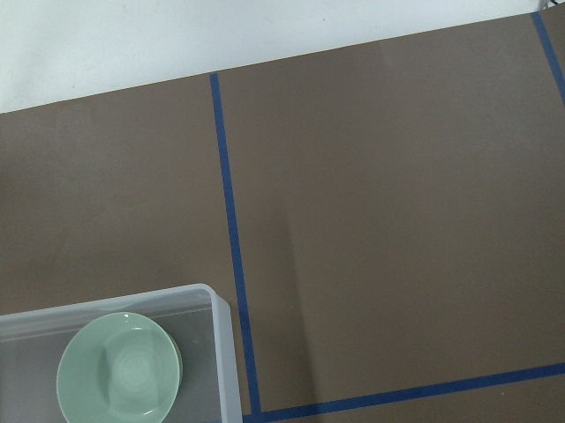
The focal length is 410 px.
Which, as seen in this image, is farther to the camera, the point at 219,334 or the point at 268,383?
the point at 268,383

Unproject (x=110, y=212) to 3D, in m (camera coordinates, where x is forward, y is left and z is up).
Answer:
(0.478, 0.200, 0.001)

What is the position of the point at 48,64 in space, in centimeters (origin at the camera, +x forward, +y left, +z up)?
(61.6, 35.4, 22.5)

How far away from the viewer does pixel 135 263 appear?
1.515 feet

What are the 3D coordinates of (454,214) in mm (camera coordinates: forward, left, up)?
(448, -187, -1)

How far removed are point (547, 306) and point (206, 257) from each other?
1.183 ft

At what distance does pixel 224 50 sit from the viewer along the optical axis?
1.925ft

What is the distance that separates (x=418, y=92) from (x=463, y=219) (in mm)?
159

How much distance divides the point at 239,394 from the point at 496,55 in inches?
19.11

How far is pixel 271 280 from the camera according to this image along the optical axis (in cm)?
44.5

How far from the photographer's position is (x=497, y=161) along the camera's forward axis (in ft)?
1.50

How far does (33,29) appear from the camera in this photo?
0.63 m

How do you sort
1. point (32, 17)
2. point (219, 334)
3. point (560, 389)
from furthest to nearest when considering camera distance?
1. point (32, 17)
2. point (560, 389)
3. point (219, 334)

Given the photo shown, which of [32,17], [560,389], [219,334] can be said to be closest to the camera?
[219,334]

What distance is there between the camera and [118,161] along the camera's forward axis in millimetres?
493

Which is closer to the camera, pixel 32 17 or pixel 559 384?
pixel 559 384

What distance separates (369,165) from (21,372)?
44.5 cm

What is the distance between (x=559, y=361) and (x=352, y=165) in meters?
0.29

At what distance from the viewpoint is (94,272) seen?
0.46 m

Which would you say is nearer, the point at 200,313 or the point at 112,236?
the point at 200,313

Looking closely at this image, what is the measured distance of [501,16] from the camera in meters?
0.54

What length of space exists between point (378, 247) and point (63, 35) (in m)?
0.56

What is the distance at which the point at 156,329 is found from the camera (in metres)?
0.44
